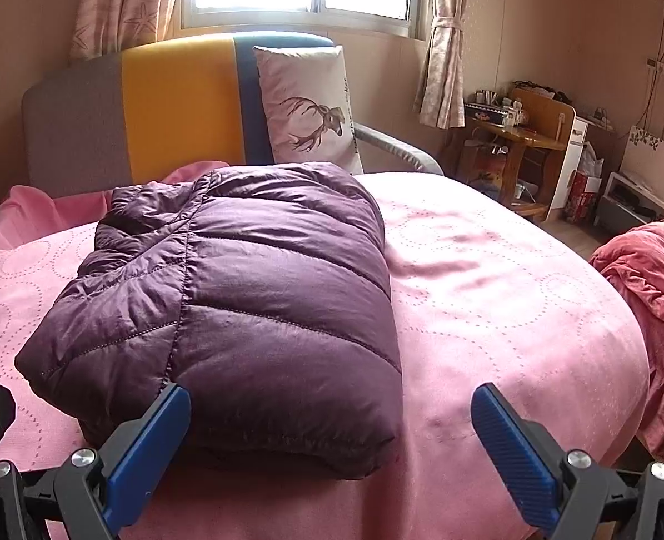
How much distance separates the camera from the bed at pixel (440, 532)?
I'd estimate 16.3 centimeters.
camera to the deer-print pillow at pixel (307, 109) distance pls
That's 101.3 centimeters.
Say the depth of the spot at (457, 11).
Roughly 124.9 centimeters from the viewpoint.
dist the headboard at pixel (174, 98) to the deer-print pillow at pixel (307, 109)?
43.8 centimeters or so.
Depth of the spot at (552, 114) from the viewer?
It's 164.0 centimeters away.
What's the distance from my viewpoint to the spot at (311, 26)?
It's 125.6 centimeters away.
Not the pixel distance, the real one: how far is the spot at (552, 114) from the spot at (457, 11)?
roughly 88.6 centimeters
